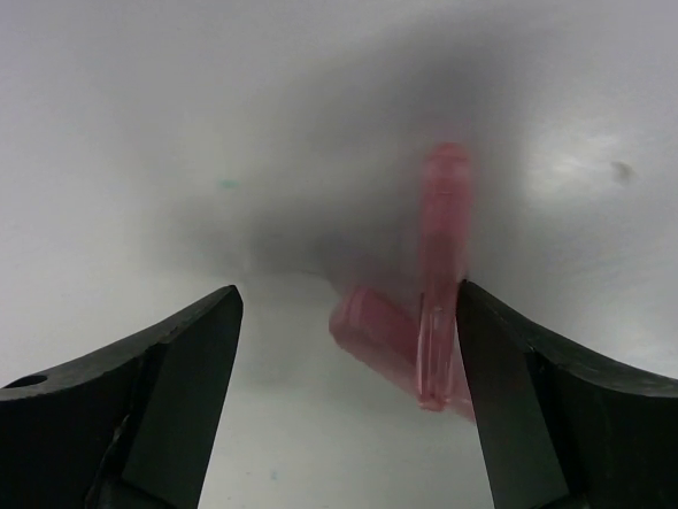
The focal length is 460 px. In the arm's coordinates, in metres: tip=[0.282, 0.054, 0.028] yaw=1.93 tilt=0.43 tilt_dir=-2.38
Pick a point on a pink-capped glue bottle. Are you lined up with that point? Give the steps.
Pink-capped glue bottle: pixel (413, 351)
Going straight down, the gripper lands at: (351, 283)
Gap right in the image ≈ 0.022 m
Gap up in the image ≈ -0.023 m
Image right, in the arm's axes = (cos(yaw), sin(yaw)) = (cos(1.93), sin(1.93)) = (-0.352, 0.936)
Image up, in the arm's axes = (-sin(yaw), cos(yaw)) = (-0.936, -0.352)
Move = gap right * image right + gap up * image up = 0.022 * (-0.352, 0.936) + (-0.023) * (-0.936, -0.352) = (0.014, 0.029) m
Target = tip + move = (0.282, 0.054) + (0.014, 0.029) = (0.296, 0.083) m
Distance to move = sqrt(0.014^2 + 0.029^2) = 0.032 m
Lined up (within 0.02 m)? 0.032 >= 0.02, so no
